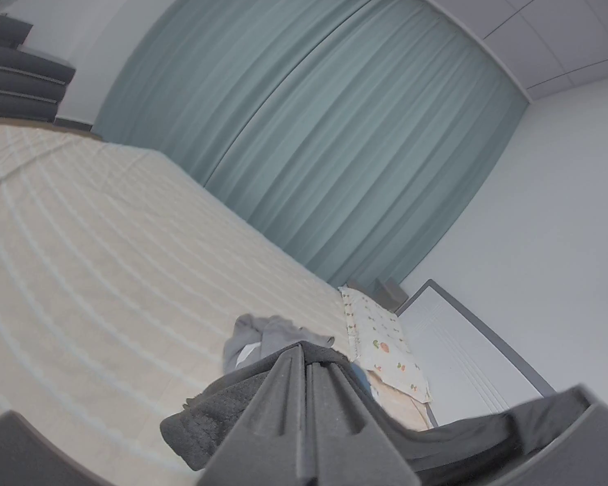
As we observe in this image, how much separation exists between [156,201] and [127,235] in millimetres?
295

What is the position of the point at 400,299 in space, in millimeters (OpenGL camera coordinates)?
(685, -400, -1404)

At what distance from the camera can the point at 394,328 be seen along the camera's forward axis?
1113mm

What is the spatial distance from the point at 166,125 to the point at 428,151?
81.24 inches

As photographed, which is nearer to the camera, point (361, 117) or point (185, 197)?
point (185, 197)

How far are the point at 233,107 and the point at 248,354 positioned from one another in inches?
63.75

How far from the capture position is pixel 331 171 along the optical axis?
1448mm

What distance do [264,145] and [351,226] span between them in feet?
2.811

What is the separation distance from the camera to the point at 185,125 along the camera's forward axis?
1408mm

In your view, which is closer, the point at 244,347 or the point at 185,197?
the point at 244,347

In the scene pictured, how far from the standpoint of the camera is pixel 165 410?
0.242m

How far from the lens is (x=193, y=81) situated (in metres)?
1.322

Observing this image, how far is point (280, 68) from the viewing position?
4.225ft

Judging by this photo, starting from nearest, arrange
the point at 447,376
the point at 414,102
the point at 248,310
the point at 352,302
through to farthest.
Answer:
the point at 248,310, the point at 447,376, the point at 352,302, the point at 414,102

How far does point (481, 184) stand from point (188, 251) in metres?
2.047

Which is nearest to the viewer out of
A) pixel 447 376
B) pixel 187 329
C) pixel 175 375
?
pixel 175 375

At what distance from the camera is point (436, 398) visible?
690 mm

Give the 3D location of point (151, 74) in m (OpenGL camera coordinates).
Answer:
(-1.359, 1.501, -1.312)

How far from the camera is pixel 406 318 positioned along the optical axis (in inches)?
48.77

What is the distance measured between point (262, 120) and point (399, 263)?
1.524 meters

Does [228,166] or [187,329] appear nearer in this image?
[187,329]

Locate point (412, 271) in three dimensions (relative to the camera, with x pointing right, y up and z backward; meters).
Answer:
(0.876, -0.230, -1.583)

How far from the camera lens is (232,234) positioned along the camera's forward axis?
980 mm
